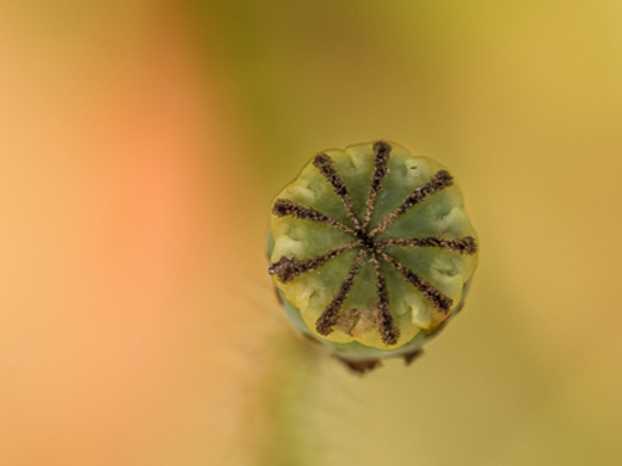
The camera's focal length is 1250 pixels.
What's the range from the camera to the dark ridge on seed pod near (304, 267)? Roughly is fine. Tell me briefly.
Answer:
Depth: 61 mm.
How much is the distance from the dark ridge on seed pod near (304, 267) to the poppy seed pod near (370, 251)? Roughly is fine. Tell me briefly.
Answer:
Roughly 3 mm in a straight line.
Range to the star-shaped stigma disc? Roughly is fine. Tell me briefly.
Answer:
Approximately 61 mm.
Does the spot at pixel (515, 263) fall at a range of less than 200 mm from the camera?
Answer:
Yep.
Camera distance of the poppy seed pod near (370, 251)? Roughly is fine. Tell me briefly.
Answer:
Estimated at 61 mm.
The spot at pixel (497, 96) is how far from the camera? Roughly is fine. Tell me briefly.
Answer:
76 mm.
